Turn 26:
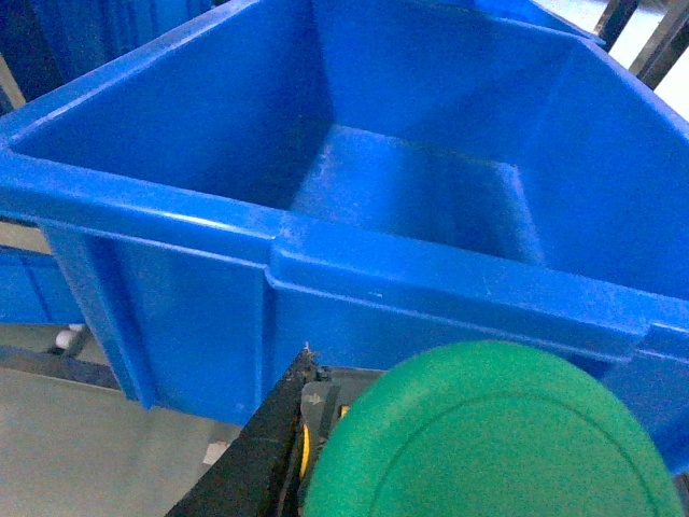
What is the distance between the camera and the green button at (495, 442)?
From the viewpoint of this photo, the green button at (495, 442) is 0.063 metres away.
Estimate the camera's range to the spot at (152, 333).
Seen from the camera, the spot at (152, 333) lies at a depth of 0.202 metres.
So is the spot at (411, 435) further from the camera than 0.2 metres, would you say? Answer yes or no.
No.
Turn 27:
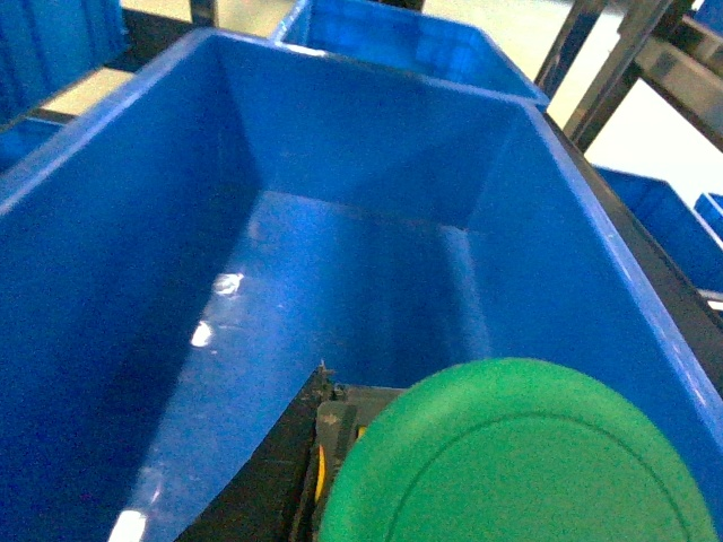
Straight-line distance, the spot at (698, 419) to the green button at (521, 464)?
Measured in 3D, the distance from the spot at (698, 419) to the green button at (521, 464) is 0.197 metres.
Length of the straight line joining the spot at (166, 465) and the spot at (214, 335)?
The distance of the spot at (166, 465) from the spot at (214, 335) is about 0.114 metres.
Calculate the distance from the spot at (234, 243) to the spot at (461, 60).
The spot at (461, 60) lies at a distance from the spot at (234, 243) of about 0.616 metres.
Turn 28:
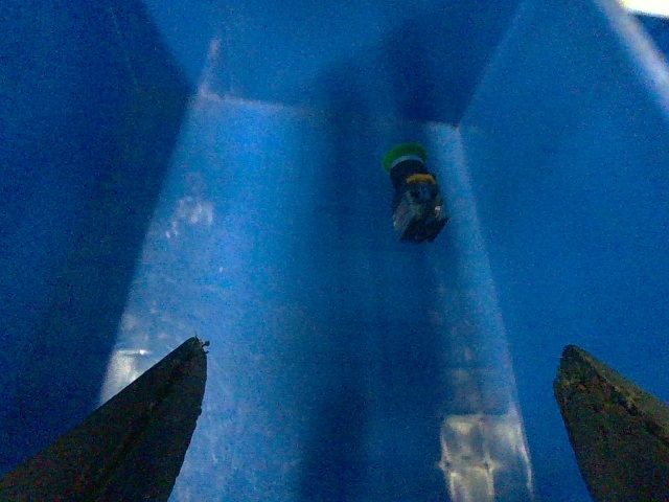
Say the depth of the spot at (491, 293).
The estimated depth of the spot at (491, 293) from the camera is 0.327 metres.
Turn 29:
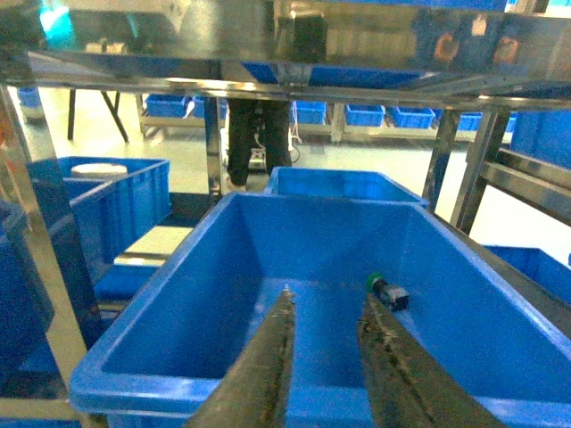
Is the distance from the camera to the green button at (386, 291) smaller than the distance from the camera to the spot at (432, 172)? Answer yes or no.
Yes.
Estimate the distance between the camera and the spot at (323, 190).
In camera coordinates, the spot at (323, 190) has a depth of 1.087 metres.
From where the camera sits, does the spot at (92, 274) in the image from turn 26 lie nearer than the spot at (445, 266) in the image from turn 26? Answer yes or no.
No.
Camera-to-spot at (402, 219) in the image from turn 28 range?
The camera is separated from the spot at (402, 219) in the image from turn 28 by 0.318 metres.
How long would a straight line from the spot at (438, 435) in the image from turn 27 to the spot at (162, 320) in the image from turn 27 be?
The estimated distance from the spot at (162, 320) in the image from turn 27 to the spot at (438, 435) in the image from turn 27 is 0.373 metres.
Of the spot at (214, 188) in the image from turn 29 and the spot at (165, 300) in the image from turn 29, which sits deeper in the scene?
Of the spot at (214, 188) in the image from turn 29 and the spot at (165, 300) in the image from turn 29, the one farther from the camera is the spot at (214, 188) in the image from turn 29.
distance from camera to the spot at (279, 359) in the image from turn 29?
The distance from the camera to the spot at (279, 359) in the image from turn 29 is 0.071 metres.
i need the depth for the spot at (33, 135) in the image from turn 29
The camera sees the spot at (33, 135) in the image from turn 29 at a depth of 0.288 metres.
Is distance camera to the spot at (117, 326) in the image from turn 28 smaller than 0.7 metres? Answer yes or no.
Yes.
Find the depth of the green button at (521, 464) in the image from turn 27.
The camera is separated from the green button at (521, 464) in the image from turn 27 by 0.060 metres.
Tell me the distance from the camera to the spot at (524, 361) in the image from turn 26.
The distance from the camera to the spot at (524, 361) in the image from turn 26 is 0.071 metres.
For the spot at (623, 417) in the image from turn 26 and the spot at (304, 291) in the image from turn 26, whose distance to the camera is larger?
Ranking the spot at (623, 417) in the image from turn 26 and the spot at (304, 291) in the image from turn 26 by depth, the farther comes out as the spot at (304, 291) in the image from turn 26.
